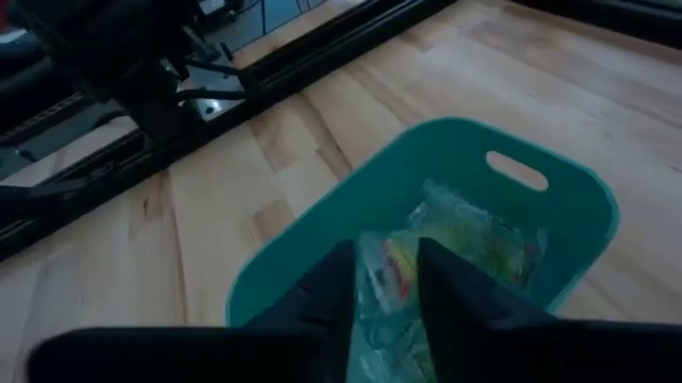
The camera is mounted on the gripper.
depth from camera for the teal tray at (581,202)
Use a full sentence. The depth at the teal tray at (581,202) is 145 mm.
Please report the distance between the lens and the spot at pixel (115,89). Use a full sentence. Seen from the camera, the spot at pixel (115,89) lies at a depth of 294 mm.
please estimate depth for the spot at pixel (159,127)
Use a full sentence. In camera coordinates, the spot at pixel (159,127) has a depth of 334 mm.
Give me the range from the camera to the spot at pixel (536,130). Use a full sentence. The depth at the spot at pixel (536,130) is 237 mm.
